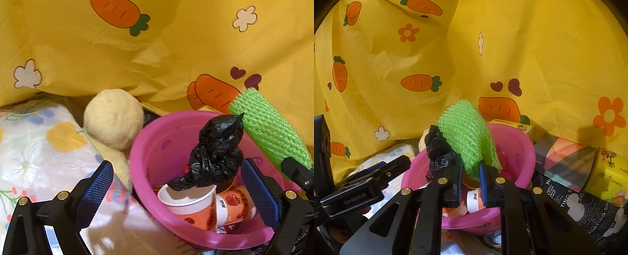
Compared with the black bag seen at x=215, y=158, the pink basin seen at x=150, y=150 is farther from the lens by 72 mm.
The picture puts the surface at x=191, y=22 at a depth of 358 mm.
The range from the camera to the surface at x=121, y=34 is 362 mm.
